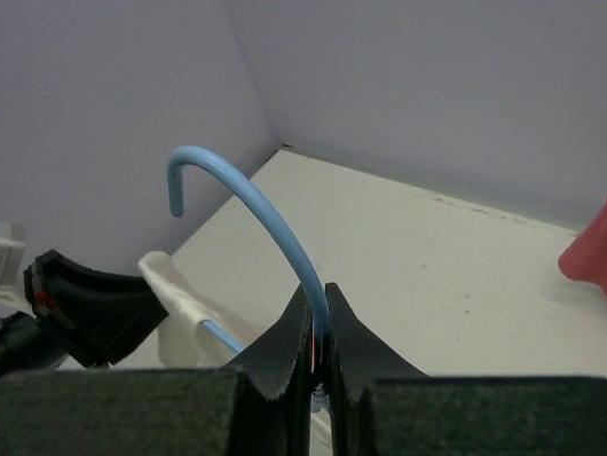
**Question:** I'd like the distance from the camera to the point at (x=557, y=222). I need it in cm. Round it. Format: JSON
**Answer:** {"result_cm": 71}

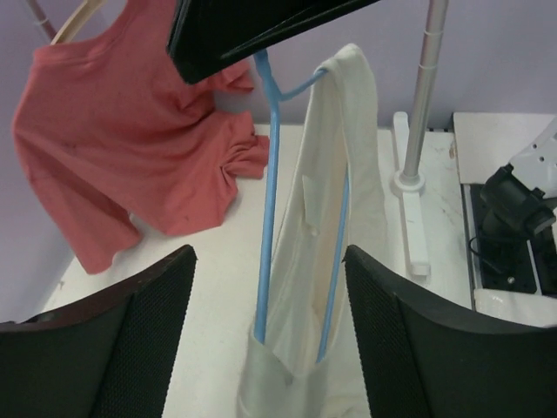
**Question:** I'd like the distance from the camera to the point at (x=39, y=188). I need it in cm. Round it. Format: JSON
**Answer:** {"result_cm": 45}

